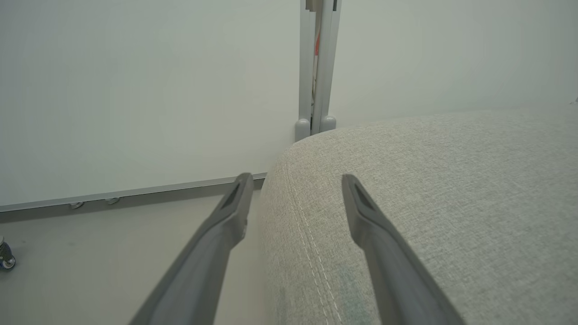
How far is the grey post near (326, 67) from the surface at (39, 117)? Give it in cm. -> I get 63.4 centimetres.
How far is the surface at (98, 192) from the surface at (456, 181)? Give it in cm. -> I get 76.3 centimetres.
How far is the surface at (321, 39) from the surface at (337, 91)? Give it in cm. -> I get 12.6 centimetres.
How far is the surface at (524, 72) from the surface at (303, 265)? Give it in cm. -> I get 88.0 centimetres.
what depth is the grey post near (326, 67) at
Give it in cm. -> Its depth is about 51.4 centimetres.
Is the gap between the camera and the surface at (98, 192) smaller than 27 centimetres? (yes/no) -> no
Let me know the depth of the surface at (524, 72). Give it in cm. -> Estimated at 61.3 centimetres.
